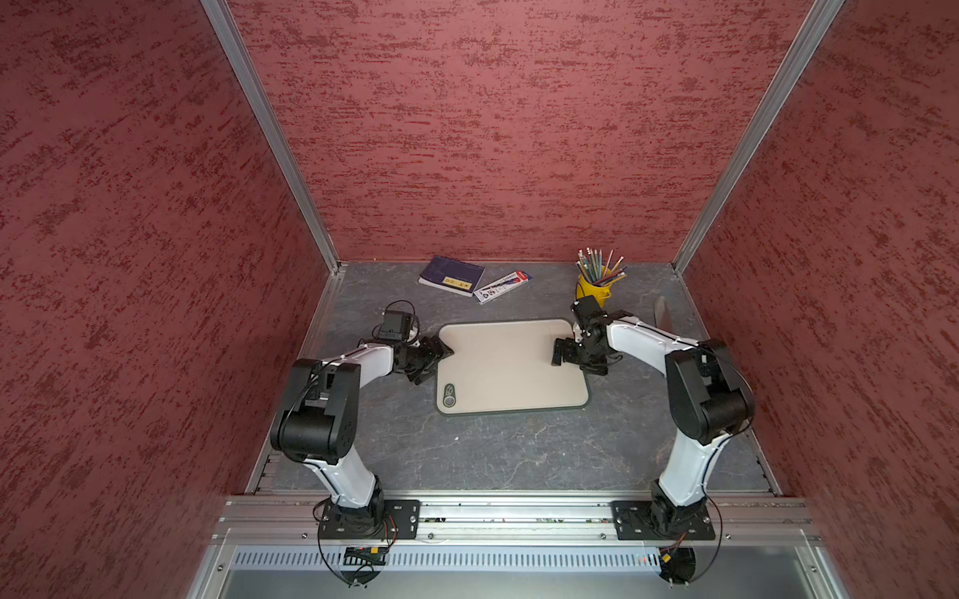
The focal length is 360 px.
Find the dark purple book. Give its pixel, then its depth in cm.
(447, 275), 118.7 cm
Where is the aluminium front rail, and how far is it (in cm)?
(763, 547), 77.5 cm
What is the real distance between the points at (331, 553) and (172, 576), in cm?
26.3
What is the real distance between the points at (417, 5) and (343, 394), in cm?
74.4
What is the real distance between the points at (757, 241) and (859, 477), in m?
0.533
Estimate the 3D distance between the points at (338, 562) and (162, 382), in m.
0.469
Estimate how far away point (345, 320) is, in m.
1.085
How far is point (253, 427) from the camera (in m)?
0.852
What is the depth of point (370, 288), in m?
1.168
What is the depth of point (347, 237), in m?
1.193
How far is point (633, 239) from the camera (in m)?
1.196
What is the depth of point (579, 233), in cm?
117.6
